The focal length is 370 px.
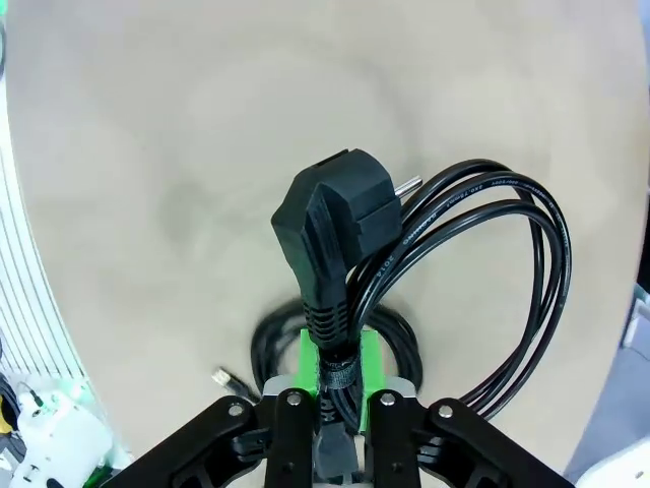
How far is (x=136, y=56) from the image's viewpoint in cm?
21.8

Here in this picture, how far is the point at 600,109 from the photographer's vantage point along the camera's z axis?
23.4cm

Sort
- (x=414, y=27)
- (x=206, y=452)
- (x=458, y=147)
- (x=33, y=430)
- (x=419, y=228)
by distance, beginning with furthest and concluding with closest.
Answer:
(x=33, y=430), (x=458, y=147), (x=414, y=27), (x=419, y=228), (x=206, y=452)

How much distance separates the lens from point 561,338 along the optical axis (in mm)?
308

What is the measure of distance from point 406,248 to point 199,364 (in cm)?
25.0

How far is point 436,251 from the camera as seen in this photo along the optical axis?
0.900ft

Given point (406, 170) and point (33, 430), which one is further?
point (33, 430)

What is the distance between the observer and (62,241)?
0.869 feet

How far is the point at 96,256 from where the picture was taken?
0.888 feet

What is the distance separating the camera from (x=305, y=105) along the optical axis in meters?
0.237

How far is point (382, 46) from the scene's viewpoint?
223 millimetres

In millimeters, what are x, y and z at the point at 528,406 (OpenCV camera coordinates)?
(225, 171, 339)

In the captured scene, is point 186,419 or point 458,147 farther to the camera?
point 186,419

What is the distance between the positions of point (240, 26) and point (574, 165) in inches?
11.09

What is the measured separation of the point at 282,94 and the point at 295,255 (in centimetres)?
16.4

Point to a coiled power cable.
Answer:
(488, 245)

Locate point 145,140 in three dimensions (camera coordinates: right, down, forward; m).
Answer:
(-0.133, -0.082, 0.241)

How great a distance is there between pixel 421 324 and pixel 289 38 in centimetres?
24.4
